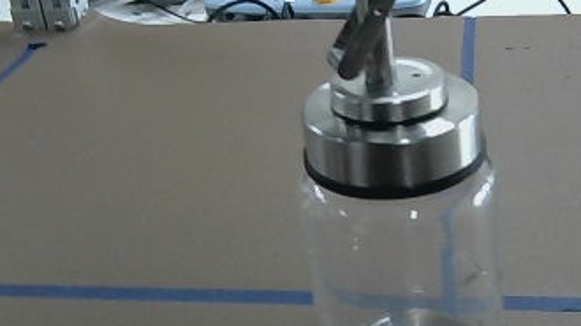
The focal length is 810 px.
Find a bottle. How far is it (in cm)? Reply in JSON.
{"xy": [398, 177], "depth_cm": 21.2}
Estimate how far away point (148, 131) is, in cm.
59.0
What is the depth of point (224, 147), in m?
0.561
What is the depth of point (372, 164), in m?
0.212
